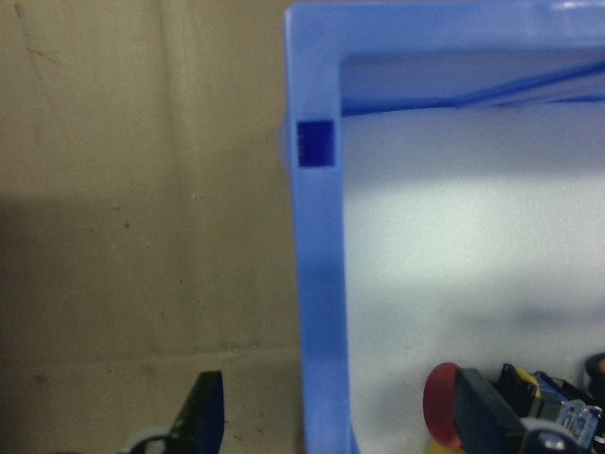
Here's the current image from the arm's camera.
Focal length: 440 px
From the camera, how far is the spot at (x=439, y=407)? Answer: 21.5 cm
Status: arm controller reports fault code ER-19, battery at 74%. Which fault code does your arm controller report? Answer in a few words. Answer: ER-19
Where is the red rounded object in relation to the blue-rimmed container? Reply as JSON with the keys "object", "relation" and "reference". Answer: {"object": "red rounded object", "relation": "in", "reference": "blue-rimmed container"}
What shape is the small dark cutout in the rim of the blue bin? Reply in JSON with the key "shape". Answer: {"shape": "square"}
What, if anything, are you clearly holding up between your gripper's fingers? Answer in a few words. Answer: Nothing that I can see
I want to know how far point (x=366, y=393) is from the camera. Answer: 23.6 cm
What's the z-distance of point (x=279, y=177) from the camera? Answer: 22.6 cm
